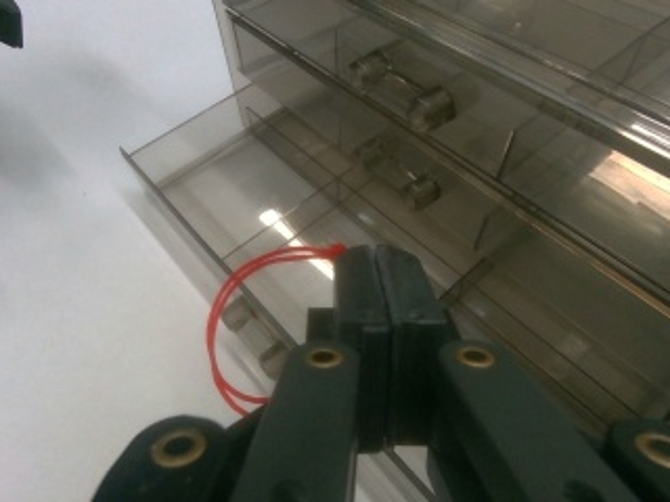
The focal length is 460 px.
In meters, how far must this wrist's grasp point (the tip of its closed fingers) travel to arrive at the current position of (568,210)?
0.056

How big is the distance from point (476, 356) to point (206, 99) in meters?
0.259

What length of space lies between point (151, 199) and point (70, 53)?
168 mm

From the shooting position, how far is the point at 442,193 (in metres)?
0.155

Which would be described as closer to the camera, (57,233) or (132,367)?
(132,367)

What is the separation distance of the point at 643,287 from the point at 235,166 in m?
0.191

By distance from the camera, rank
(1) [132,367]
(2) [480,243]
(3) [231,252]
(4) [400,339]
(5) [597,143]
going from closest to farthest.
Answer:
(4) [400,339] → (5) [597,143] → (2) [480,243] → (1) [132,367] → (3) [231,252]

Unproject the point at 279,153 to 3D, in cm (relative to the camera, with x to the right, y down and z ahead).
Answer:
(-3.0, -5.2, 24.4)

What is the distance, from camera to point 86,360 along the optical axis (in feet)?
0.604

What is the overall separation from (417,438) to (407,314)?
0.070 feet

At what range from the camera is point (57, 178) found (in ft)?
0.808

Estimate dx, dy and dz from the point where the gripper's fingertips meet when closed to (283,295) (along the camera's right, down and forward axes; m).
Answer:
(-0.030, 0.013, 0.084)

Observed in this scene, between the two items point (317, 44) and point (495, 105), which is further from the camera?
point (317, 44)

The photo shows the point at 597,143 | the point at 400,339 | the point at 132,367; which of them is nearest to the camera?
the point at 400,339

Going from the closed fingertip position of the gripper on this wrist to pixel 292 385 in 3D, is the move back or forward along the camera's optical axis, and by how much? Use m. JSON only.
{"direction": "back", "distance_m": 0.049}

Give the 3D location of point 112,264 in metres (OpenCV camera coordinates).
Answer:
(-0.104, 0.006, 0.212)

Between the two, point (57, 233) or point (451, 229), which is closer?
point (451, 229)

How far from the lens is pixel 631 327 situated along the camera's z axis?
126mm

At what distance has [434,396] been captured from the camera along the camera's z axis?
0.240ft

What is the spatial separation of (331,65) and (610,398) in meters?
0.155

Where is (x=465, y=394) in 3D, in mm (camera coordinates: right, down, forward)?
(18, 19, 62)

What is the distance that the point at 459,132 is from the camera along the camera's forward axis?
0.435 feet

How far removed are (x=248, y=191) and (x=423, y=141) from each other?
4.45 inches

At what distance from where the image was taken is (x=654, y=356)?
0.125 meters

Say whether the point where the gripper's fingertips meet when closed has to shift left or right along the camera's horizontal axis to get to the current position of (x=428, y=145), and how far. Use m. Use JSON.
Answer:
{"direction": "right", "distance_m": 0.022}

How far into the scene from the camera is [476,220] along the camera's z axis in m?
0.150

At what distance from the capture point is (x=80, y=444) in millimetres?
165
